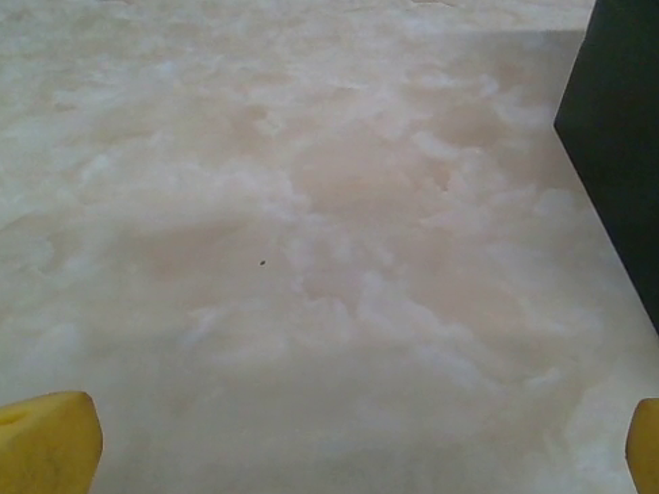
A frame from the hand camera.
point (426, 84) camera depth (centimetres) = 28.5
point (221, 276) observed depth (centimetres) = 20.5
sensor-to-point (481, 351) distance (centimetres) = 18.0
